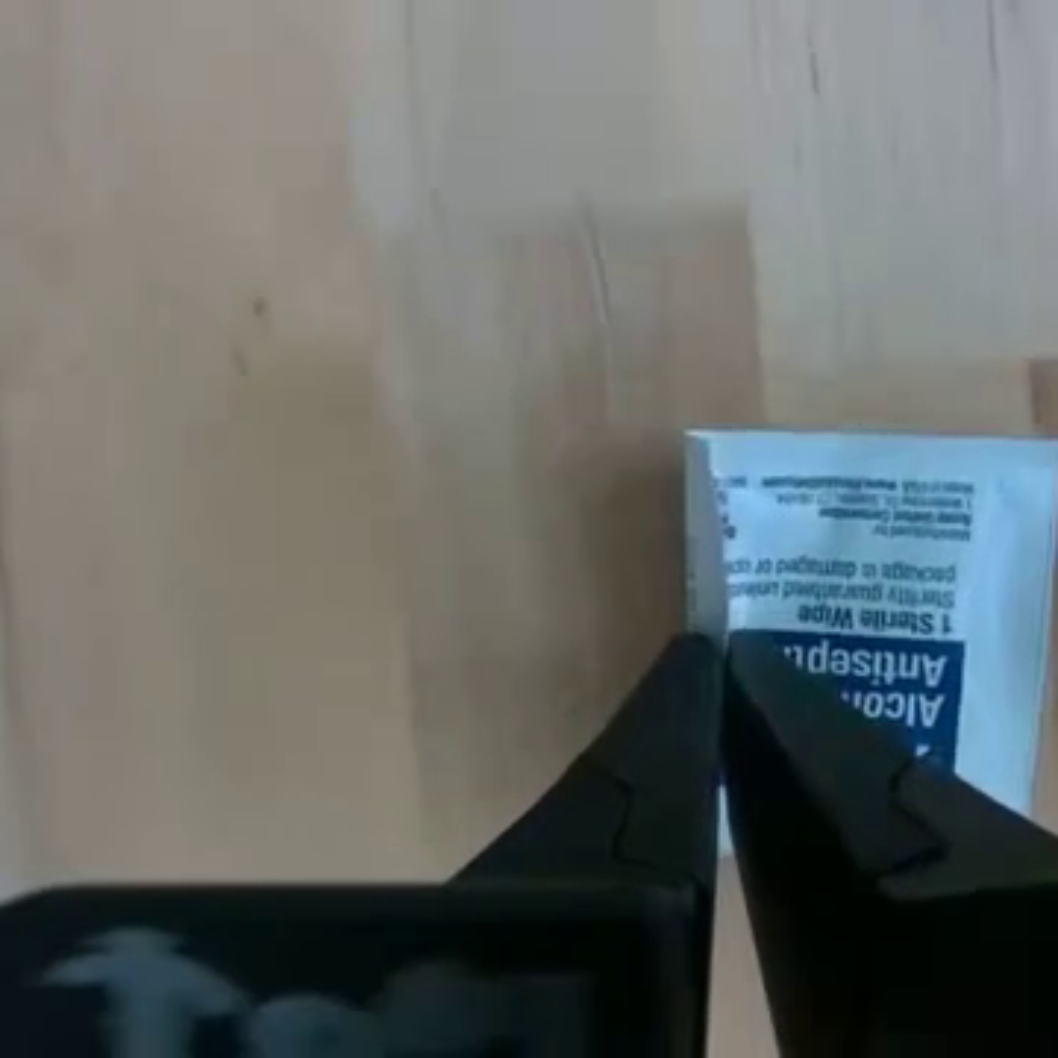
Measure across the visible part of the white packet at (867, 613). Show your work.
Actual size ≈ 4.0 cm
Opposite edges: (690, 603), (1047, 625)
Size in the image = √((1047 - 690)² + (625 - 603)²) = 358 px
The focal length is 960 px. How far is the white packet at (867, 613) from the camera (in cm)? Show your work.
Depth = focal length · actual size / size in the image = 960 · 4.0 / 358 = 10.7 cm
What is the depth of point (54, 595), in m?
0.11
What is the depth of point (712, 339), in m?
0.11
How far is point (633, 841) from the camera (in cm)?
6.3
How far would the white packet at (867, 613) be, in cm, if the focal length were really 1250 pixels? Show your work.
Depth = focal length · actual size / size in the image = 1250 · 4.0 / 358 = 14.0 cm
